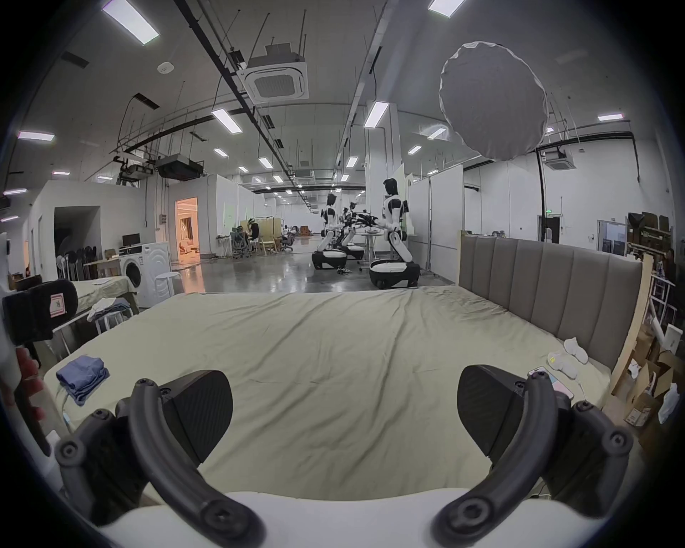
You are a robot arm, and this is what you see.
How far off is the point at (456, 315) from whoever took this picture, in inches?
31.6
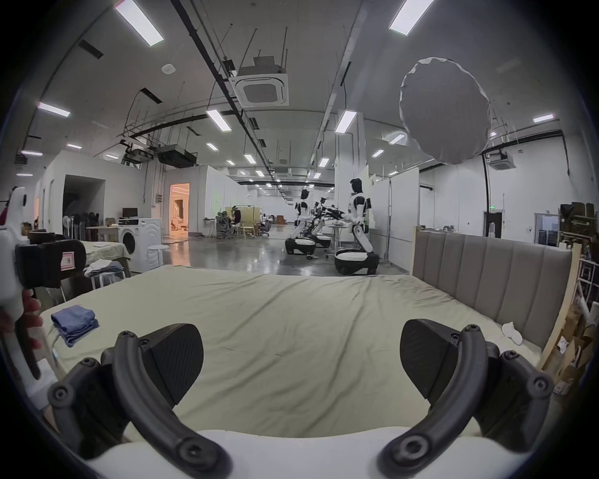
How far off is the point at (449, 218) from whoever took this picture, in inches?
315.0
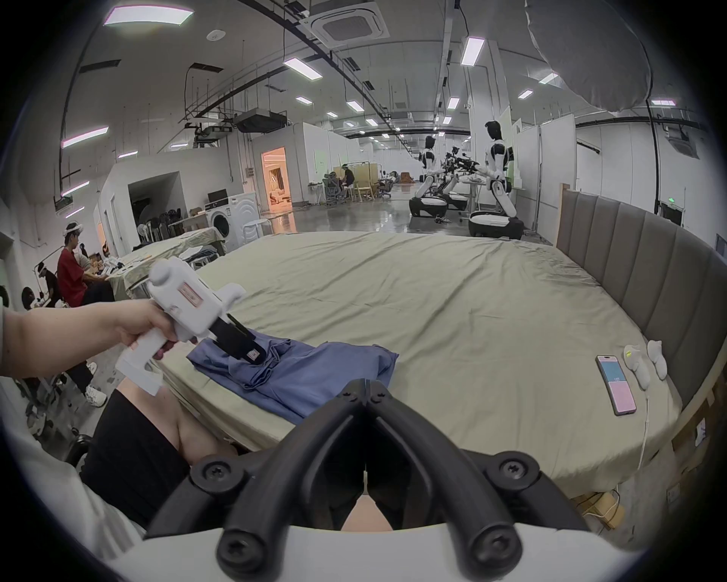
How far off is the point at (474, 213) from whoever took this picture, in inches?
98.4
